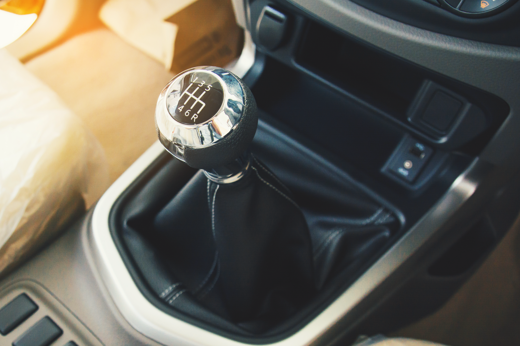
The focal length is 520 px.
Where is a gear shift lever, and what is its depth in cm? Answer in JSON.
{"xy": [231, 206], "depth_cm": 31.4}
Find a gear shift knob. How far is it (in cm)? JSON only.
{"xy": [207, 119], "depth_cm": 25.4}
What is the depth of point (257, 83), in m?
0.452
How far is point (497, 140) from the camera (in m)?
0.328
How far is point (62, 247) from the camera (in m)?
0.392
